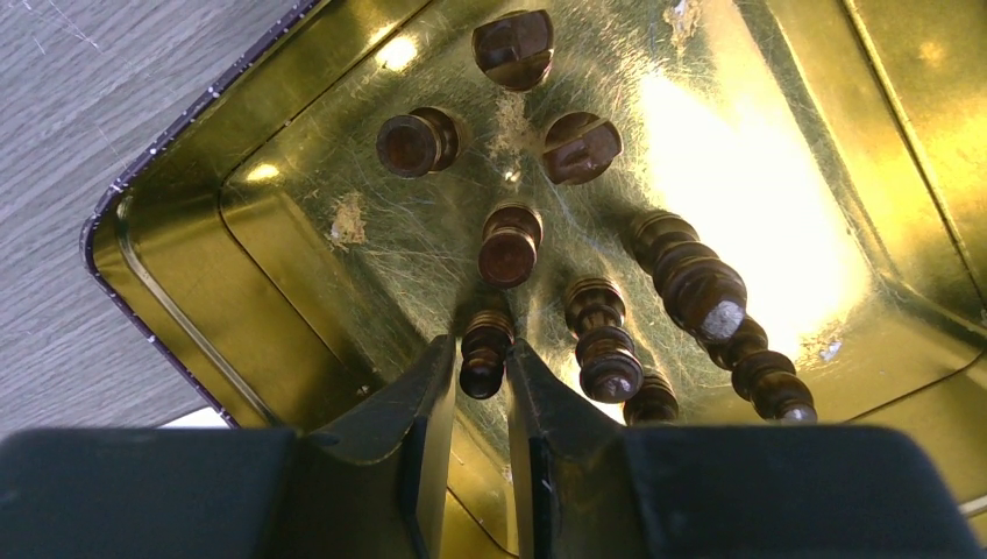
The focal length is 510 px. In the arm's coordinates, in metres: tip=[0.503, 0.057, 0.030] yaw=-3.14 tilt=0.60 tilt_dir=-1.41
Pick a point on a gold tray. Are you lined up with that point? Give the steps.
Gold tray: pixel (282, 259)
Going straight down, the gripper lands at: (477, 346)
Error right in the picture ≈ -0.061 m
Error up in the picture ≈ 0.023 m
Picture right, in the arm's axes = (cos(yaw), sin(yaw)) = (cos(-3.14), sin(-3.14)) = (-1.000, -0.002)
Picture up, in the arm's axes = (-sin(yaw), cos(yaw)) = (0.002, -1.000)
Move = error right · picture right + error up · picture up = -0.061 · (-1.000, -0.002) + 0.023 · (0.002, -1.000) = (0.061, -0.023) m
Target = tip + move = (0.503, 0.057) + (0.061, -0.023) = (0.564, 0.034) m
Length of the move = √(0.061² + (-0.023)²) = 0.065 m
Lined up (within 0.02 m)? 0.065 ≥ 0.02, so no
